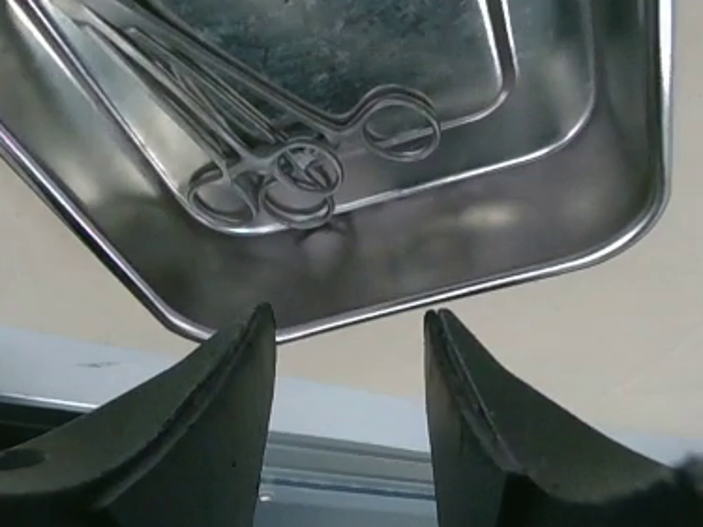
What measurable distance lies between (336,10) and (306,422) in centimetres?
25.2

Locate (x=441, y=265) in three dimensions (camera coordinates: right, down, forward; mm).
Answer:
(30, 0, 249)

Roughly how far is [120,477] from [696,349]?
14.17 inches

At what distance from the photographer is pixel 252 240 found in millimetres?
269

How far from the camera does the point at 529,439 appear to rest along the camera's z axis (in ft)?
0.266

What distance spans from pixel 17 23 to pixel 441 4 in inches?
4.44

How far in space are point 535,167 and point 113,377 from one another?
214 millimetres

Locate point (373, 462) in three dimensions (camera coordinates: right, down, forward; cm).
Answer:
(1.4, 11.9, 44.6)

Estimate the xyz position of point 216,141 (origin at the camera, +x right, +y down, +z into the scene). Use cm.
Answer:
(-4.2, -3.8, 23.2)

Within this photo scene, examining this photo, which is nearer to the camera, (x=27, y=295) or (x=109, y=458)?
(x=109, y=458)

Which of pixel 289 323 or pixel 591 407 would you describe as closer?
pixel 289 323

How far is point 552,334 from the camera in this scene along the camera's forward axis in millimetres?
345

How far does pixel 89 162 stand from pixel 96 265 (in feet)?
0.189

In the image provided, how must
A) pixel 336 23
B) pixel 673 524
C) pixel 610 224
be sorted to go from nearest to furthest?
pixel 673 524 → pixel 336 23 → pixel 610 224

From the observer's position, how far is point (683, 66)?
226 millimetres

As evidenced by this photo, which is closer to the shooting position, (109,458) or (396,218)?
(109,458)

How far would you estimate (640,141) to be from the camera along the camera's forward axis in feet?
0.665

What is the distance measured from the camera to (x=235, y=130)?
0.231 metres

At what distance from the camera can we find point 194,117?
0.224 m

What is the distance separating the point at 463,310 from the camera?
1.062 feet

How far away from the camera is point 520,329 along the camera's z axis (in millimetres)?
338

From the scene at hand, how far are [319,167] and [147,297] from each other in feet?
0.226

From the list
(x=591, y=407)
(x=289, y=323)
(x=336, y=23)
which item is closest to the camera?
(x=336, y=23)
